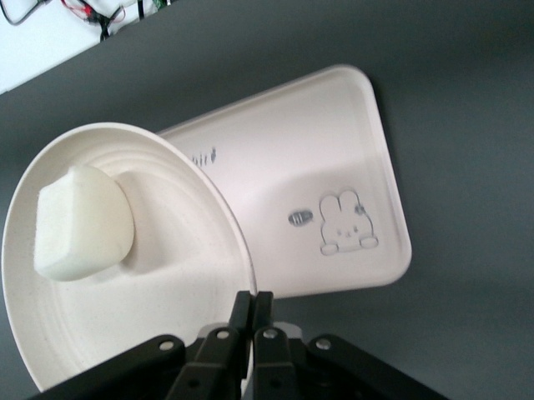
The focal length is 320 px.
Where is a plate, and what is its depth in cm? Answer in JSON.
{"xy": [295, 156], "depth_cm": 34.3}
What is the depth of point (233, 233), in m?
0.169
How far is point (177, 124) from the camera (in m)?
0.399
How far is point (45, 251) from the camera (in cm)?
17.1
